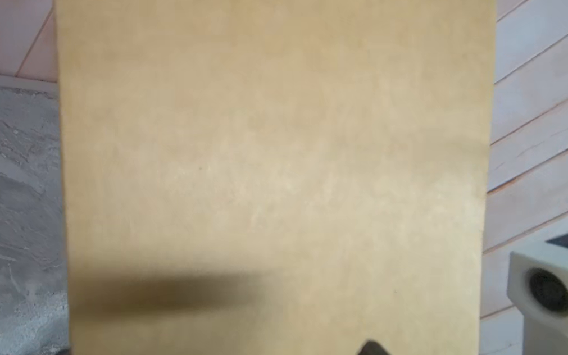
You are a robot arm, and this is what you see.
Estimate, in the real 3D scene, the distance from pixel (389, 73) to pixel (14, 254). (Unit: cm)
Roughly 40.9cm.
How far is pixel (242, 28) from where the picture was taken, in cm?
I'd estimate 10.0cm.
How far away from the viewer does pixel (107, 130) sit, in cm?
Estimated at 8.5cm.
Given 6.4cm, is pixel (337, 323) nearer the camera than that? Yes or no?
no
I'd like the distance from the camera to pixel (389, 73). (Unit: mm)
It's 129mm away.
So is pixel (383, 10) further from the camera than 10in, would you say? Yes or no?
no
